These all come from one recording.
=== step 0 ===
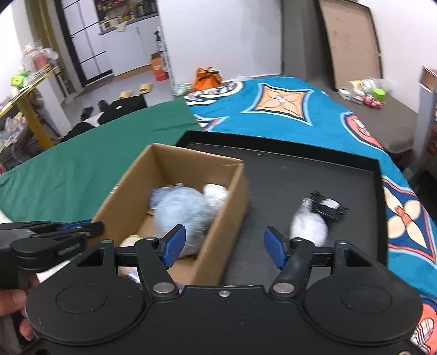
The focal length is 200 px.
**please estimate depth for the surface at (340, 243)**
3.2 inches

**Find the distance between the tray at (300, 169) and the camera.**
14.2 inches

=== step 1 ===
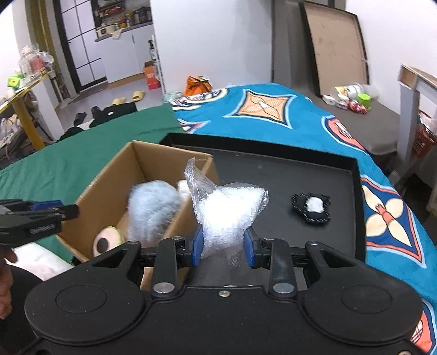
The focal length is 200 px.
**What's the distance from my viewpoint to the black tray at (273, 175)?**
14.4 inches

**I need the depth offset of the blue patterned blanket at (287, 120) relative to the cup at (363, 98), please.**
-3.5 inches

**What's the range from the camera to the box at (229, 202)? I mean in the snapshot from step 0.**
9.0 inches

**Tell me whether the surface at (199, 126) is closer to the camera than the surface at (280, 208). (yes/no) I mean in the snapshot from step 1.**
no

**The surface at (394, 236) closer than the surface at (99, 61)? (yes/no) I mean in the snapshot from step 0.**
yes

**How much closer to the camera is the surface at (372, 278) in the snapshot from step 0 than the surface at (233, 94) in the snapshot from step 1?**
22.5 inches

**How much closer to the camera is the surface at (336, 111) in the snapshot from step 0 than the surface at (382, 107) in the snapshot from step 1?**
6.1 inches

